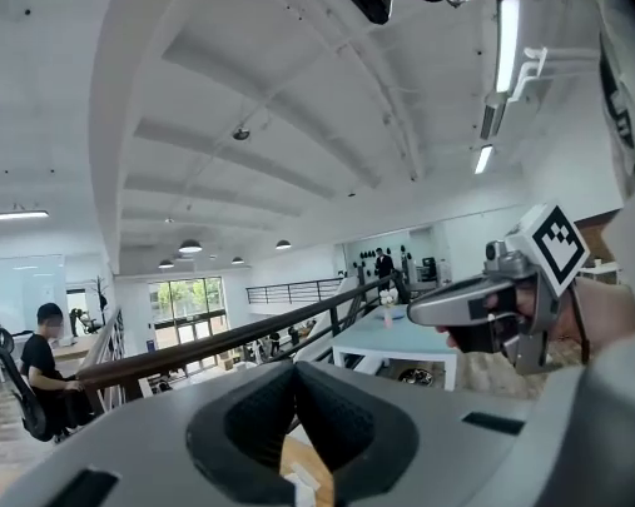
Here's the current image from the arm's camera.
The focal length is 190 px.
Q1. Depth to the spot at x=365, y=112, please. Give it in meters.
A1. 2.75

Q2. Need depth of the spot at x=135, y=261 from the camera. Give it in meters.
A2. 5.11

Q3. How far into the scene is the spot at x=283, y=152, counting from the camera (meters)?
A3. 3.69

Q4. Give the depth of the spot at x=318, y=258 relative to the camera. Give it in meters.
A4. 6.89

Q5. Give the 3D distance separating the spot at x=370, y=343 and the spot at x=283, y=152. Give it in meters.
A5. 3.85

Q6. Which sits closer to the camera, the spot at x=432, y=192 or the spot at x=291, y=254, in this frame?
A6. spot at x=432, y=192

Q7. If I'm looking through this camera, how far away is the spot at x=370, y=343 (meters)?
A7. 1.18

